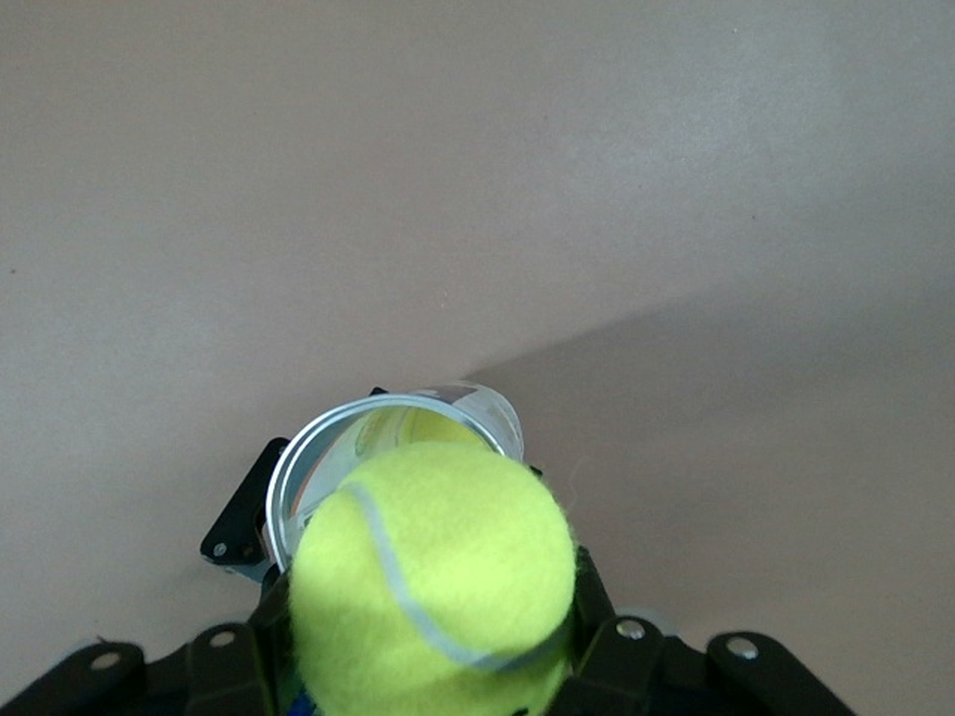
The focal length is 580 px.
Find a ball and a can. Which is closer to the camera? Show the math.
Ball: pixel (433, 575), depth ≈ 11.8 cm
Can: pixel (458, 410), depth ≈ 15.8 cm
Comparison: 11.8 < 15.8
Closer: ball
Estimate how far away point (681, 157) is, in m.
0.349
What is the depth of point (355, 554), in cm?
12.3
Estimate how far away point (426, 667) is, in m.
0.115
